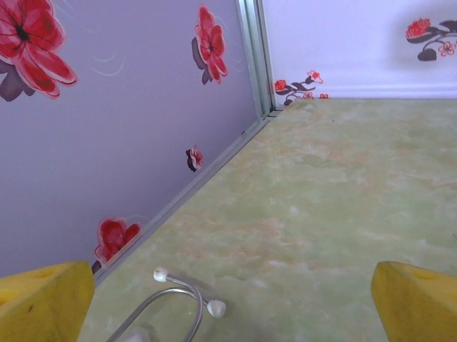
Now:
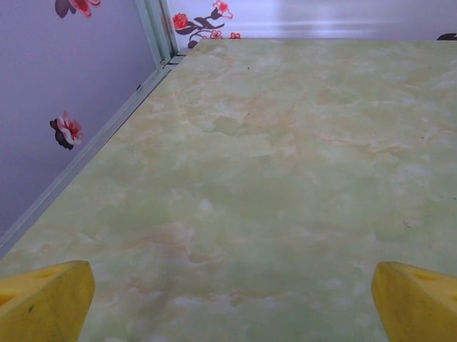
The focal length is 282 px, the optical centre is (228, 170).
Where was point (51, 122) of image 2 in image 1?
[186, 151]
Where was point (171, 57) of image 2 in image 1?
[270, 111]
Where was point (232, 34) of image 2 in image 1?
[321, 95]
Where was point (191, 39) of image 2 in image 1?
[287, 98]
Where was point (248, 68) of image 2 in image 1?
[333, 121]
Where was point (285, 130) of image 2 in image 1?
[360, 166]
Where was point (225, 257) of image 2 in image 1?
[306, 242]
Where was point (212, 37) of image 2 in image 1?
[304, 97]
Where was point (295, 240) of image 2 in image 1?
[360, 237]
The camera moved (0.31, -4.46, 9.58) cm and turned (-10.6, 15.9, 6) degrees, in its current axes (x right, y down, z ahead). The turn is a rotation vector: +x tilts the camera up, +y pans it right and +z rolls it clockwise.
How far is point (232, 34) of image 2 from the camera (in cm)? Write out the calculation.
Match in image 1: (321, 95)
Lens distortion: small
With the camera's turn undone = (321, 95) rotated by (10.6, -15.9, -6) degrees = (232, 35)
Parallax in y = 35 - 34 = 1 px, too small to triangulate
Estimated depth ≈ 43.8 cm
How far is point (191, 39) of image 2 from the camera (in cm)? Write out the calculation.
Match in image 1: (287, 98)
Lens distortion: small
With the camera's turn undone = (287, 98) rotated by (10.6, -15.9, -6) degrees = (198, 38)
Parallax in x = 198 - 191 = 7 px, too small to triangulate
Estimated depth ≈ 46.2 cm
